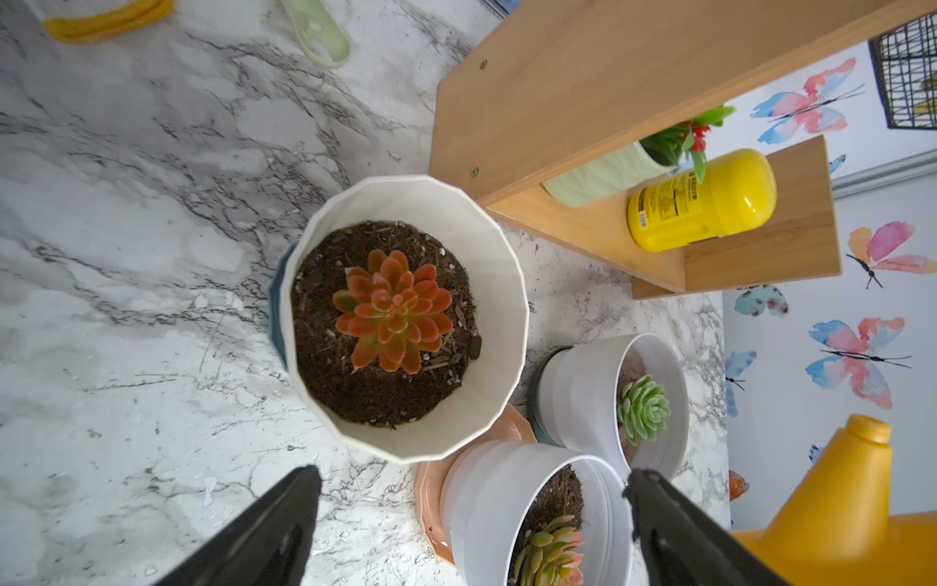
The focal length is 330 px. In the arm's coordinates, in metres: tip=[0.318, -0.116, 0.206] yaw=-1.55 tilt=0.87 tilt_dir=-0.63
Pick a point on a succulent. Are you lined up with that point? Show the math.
Succulent: at (392, 303)
Where the gripper would land, going straight down: (375, 436)
Offset right in the image ≈ 0.006 m
Offset up in the image ≈ 0.063 m
Image right, in the arm's axes = (cos(yaw), sin(yaw)) = (cos(-1.55), sin(-1.55)) = (0.021, -1.000)
Image up, in the arm's axes = (-sin(yaw), cos(yaw)) = (1.000, 0.021)
Move = offset right * image right + offset up * image up = 0.006 * (0.021, -1.000) + 0.063 * (1.000, 0.021) = (0.063, -0.005) m
Goal = tip + move = (0.318, -0.116) + (0.063, -0.005) = (0.381, -0.121) m
Distance to move = sqrt(0.063^2 + (-0.005)^2) = 0.063 m
Lined up (within 0.02 m)? 0.063 >= 0.02, so no
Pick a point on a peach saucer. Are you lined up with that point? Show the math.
Peach saucer: at (509, 428)
Where the gripper would land, going straight down: (375, 436)
Offset right in the image ≈ 0.173 m
Offset up in the image ≈ -0.027 m (measured parallel to the ground, though from here the point appears above the landing spot)
Image right, in the arm's axes = (cos(yaw), sin(yaw)) = (cos(-1.55), sin(-1.55)) = (0.021, -1.000)
Image up, in the arm's axes = (-sin(yaw), cos(yaw)) = (1.000, 0.021)
Move = offset right * image right + offset up * image up = 0.173 * (0.021, -1.000) + (-0.027) * (1.000, 0.021) = (-0.023, -0.174) m
Goal = tip + move = (0.318, -0.116) + (-0.023, -0.174) = (0.295, -0.290) m
Distance to move = sqrt((-0.023)^2 + (-0.174)^2) = 0.176 m
Lined up (within 0.02 m)? 0.176 >= 0.02, so no
